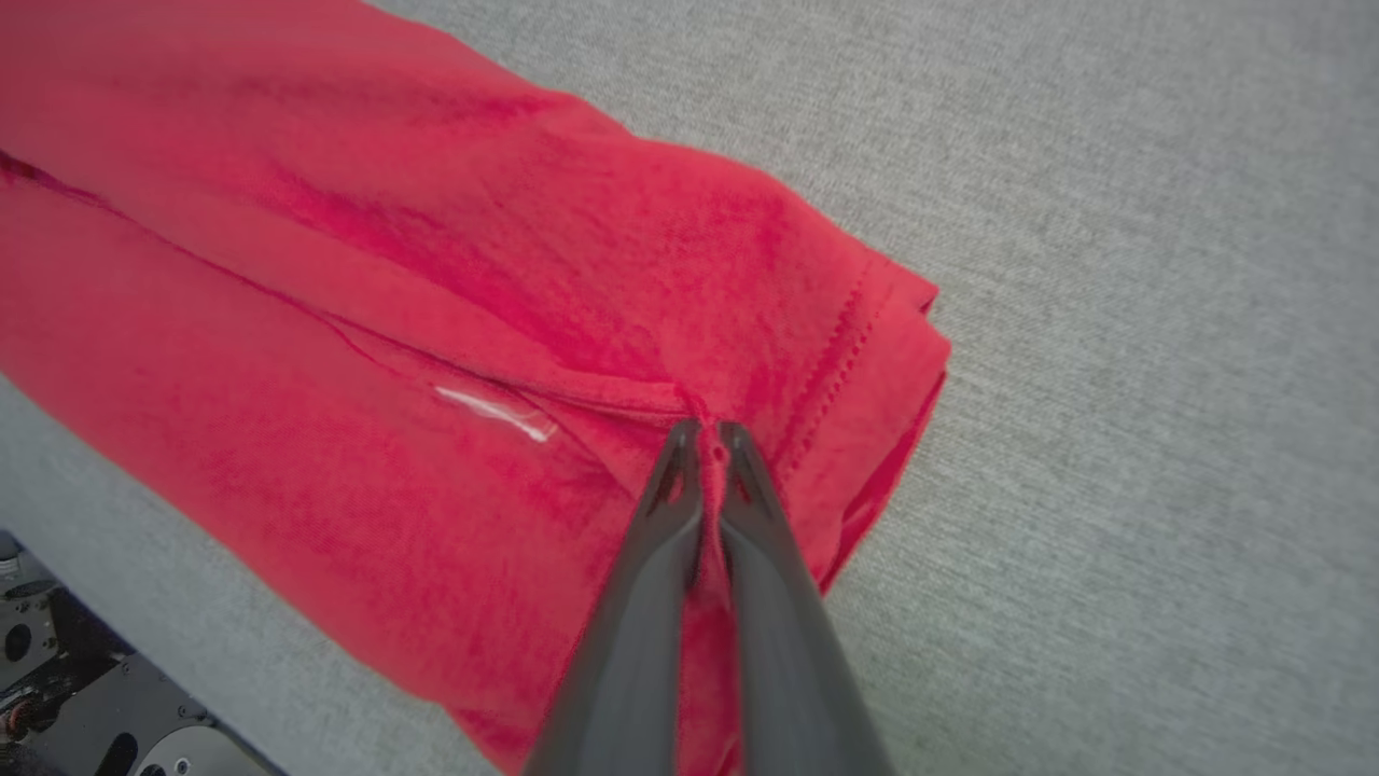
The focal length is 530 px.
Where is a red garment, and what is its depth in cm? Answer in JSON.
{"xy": [431, 323], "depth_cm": 12.3}
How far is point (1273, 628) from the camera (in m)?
0.10
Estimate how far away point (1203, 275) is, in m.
0.12
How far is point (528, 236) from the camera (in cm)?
11.9
